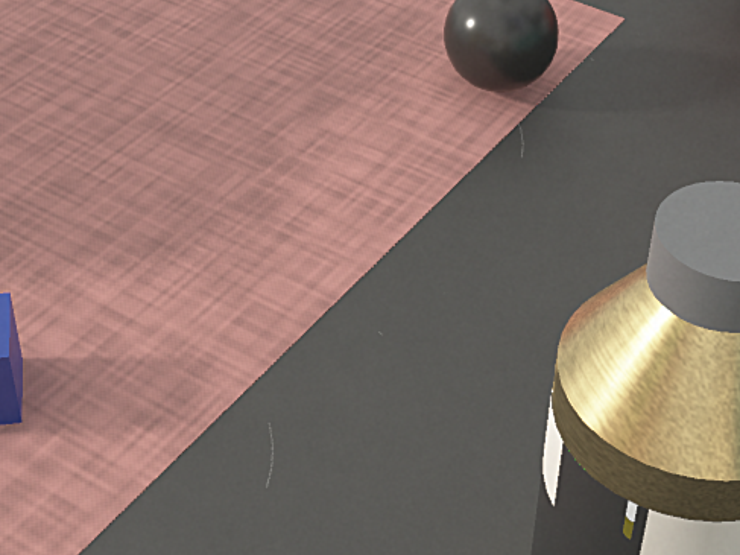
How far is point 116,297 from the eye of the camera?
46.0cm

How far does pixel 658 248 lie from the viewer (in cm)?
29.3

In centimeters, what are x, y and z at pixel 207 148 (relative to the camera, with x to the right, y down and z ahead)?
(-5.4, -4.3, 51.5)

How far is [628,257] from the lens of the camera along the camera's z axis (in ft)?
1.564

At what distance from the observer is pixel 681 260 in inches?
11.31

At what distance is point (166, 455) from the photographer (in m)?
0.414

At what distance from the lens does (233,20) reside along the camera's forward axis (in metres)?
0.573

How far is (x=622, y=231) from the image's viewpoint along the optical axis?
1.594 feet

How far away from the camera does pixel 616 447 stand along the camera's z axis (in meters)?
0.303

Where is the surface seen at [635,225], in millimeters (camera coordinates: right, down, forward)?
(84, -16, 488)

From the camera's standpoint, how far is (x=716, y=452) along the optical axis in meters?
0.296

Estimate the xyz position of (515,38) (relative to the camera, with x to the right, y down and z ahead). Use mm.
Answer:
(49, -79, 513)
